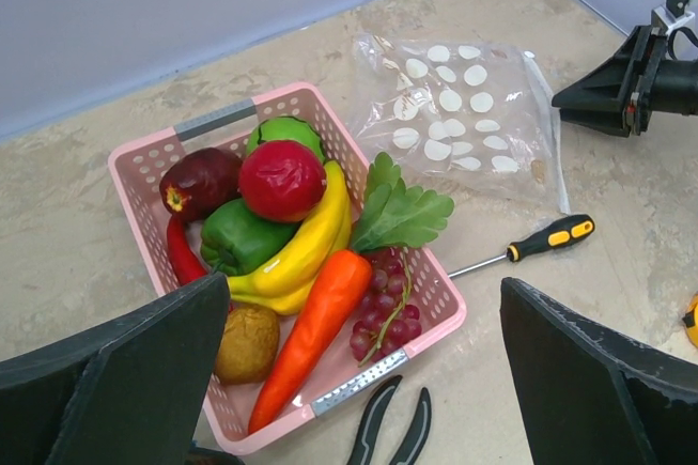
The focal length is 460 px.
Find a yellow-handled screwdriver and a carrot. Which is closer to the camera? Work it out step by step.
Yellow-handled screwdriver: at (553, 234), depth ≈ 48.6 cm
Carrot: at (318, 321), depth ≈ 38.3 cm
Comparison: 38.3 < 48.6
Closer to the camera: carrot
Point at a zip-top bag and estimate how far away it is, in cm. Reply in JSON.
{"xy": [461, 112], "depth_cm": 59.3}
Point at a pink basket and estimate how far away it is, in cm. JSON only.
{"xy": [140, 155], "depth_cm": 43.3}
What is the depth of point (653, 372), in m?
0.08
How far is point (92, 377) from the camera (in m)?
0.08
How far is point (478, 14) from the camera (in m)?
0.70
